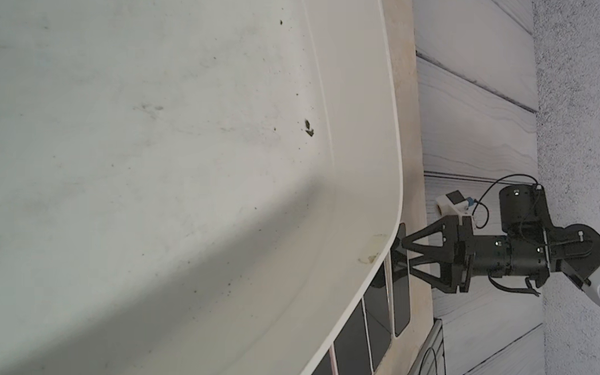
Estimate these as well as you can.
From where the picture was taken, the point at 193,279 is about 25.4 centimetres away.
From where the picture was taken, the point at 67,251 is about 20.0 centimetres away.
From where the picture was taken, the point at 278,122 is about 32.4 centimetres away.
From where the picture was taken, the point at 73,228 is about 20.2 centimetres away.
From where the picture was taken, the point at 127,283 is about 22.2 centimetres away.
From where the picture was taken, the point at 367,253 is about 30.2 centimetres away.
